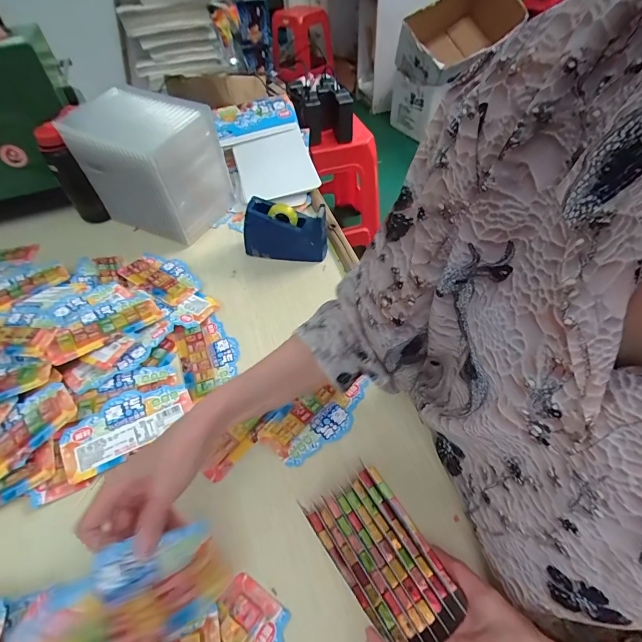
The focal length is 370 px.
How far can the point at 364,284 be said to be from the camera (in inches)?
14.67

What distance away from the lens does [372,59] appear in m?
2.127

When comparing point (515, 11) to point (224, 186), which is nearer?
point (224, 186)

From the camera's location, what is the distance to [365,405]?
46.3 cm

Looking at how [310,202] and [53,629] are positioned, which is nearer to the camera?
[53,629]

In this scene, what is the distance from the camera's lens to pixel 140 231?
27.24 inches

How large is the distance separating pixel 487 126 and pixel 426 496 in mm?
344

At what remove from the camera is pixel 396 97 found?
2.044 meters

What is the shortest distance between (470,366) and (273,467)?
10.00 inches

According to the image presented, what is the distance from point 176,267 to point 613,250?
599 millimetres

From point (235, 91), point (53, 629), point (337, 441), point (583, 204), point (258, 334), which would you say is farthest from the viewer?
point (235, 91)

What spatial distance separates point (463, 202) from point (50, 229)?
781 mm

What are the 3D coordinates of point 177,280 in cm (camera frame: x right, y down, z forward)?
(-22.9, -6.4, 59.6)

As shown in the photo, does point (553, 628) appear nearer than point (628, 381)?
No

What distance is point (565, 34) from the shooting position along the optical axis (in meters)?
0.187

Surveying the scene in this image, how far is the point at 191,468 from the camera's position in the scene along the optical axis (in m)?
0.330

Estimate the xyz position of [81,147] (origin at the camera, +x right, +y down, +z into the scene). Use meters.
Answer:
(-0.381, -0.277, 0.595)

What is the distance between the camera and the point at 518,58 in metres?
0.208

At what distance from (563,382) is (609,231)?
0.084 metres

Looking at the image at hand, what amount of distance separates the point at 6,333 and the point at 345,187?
4.569 feet

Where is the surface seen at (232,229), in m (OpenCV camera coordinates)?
(-0.166, -0.171, 0.701)

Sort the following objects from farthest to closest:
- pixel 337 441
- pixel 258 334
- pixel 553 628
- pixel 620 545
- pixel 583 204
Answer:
pixel 258 334 > pixel 337 441 > pixel 553 628 > pixel 620 545 > pixel 583 204

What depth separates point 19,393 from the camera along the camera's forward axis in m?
0.440
